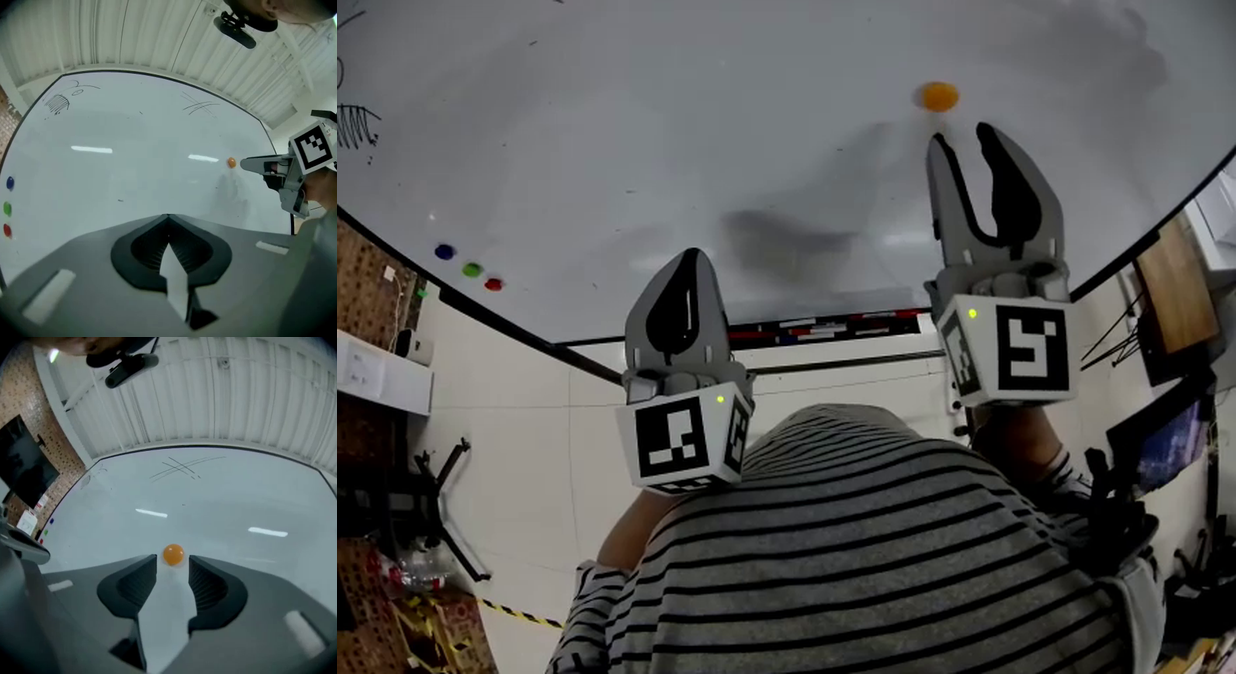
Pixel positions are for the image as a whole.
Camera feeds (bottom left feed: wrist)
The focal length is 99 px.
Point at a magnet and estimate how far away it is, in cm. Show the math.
Position in the image: (173, 555)
Endpoints: (173, 543), (173, 565)
Span in the image = 565 - 543 = 22 px
Real span: about 3.1 cm
Depth = focal length * real span / span in the image = 99 * 3.1 / 22 = 14.0 cm
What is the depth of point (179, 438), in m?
1.545
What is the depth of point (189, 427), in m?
1.352
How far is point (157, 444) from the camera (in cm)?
159.8
